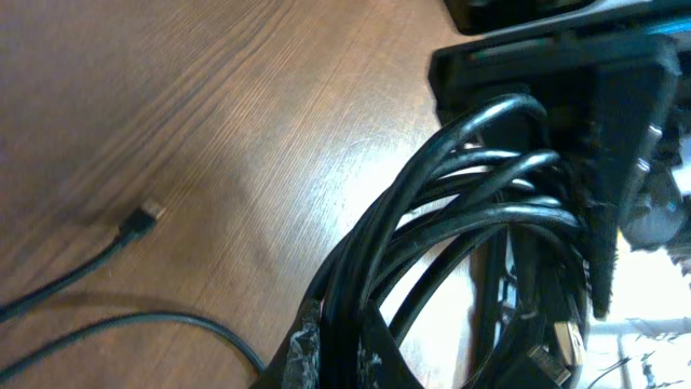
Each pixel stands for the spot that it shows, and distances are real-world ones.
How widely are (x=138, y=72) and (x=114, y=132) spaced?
0.055 meters

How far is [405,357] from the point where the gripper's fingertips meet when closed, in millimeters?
238

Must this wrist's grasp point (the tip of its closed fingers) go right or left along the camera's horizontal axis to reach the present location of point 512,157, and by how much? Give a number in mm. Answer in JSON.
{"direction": "right", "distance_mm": 56}

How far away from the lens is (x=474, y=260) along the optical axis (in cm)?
38.6

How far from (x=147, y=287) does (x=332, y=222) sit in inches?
5.80

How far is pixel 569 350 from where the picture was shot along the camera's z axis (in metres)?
0.122

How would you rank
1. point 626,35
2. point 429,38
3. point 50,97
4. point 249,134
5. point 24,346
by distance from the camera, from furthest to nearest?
point 429,38
point 249,134
point 50,97
point 24,346
point 626,35

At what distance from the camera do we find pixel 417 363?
0.307 metres

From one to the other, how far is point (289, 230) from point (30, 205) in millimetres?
163

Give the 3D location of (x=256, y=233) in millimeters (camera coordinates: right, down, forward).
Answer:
(-69, 30, 269)

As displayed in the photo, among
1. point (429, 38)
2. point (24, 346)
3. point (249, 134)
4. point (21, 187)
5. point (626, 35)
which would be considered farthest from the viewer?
point (429, 38)

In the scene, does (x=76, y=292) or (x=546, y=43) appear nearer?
(x=546, y=43)

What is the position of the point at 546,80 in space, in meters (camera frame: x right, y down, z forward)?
(0.072, -0.041, 0.126)

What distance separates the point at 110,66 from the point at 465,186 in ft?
0.898

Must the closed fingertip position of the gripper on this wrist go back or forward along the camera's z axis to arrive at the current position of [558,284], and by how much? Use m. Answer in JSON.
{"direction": "forward", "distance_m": 0.030}

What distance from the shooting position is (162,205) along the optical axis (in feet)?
0.791

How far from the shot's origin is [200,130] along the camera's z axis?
0.275 meters

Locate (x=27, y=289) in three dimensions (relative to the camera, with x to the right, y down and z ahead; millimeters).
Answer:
(-175, 52, 191)

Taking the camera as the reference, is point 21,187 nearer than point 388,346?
No

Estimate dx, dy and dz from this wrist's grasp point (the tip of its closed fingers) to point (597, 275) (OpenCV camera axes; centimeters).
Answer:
(8.2, -0.8, 1.6)

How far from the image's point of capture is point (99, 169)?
0.229 meters

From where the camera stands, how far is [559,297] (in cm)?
12.5

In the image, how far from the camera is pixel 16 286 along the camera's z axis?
0.189 metres

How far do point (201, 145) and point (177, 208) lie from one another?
54 millimetres

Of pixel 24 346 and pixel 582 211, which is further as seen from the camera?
pixel 24 346

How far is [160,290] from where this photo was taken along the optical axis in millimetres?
223
